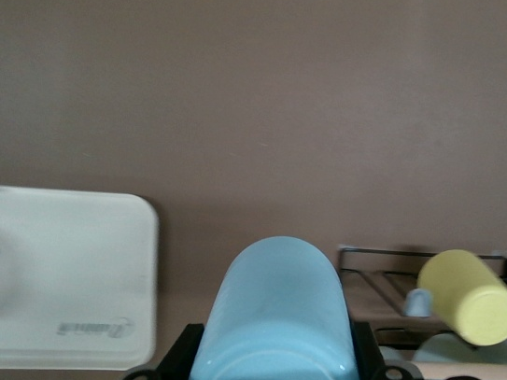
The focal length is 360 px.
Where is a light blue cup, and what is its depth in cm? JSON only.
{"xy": [274, 359], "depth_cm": 11.7}
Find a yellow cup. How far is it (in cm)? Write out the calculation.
Position in the image: (471, 300)
Edge pixels: (445, 322), (493, 273)
Size in the image = sqrt((493 - 445)**2 + (322 - 273)**2) = 69 px
Physical size ~ 6.5 cm
Depth = focal length * physical size / size in the image = 360 * 6.5 / 69 = 33.9 cm
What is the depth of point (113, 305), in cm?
44.4
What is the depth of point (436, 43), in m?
0.446
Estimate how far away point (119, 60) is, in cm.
41.7
